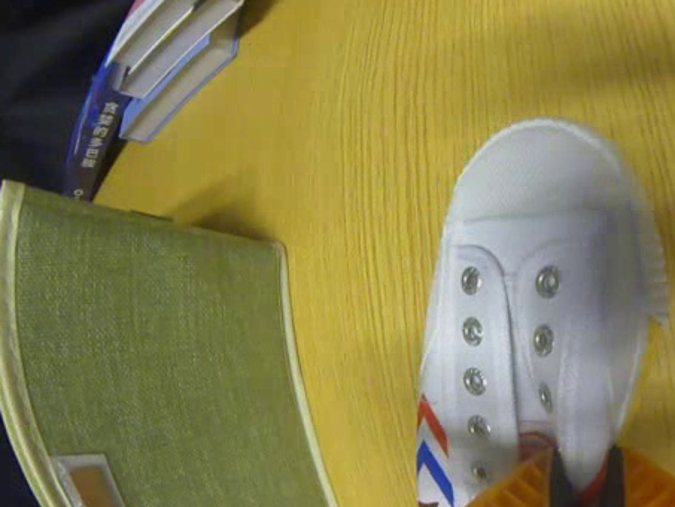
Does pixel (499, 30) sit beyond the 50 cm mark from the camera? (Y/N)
N
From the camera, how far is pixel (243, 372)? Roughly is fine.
26 cm
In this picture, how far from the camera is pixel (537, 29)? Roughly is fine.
20 cm
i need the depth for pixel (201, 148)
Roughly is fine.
40 cm
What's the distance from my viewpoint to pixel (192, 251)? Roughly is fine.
25 cm
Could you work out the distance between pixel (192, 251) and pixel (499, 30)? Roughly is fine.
20 cm
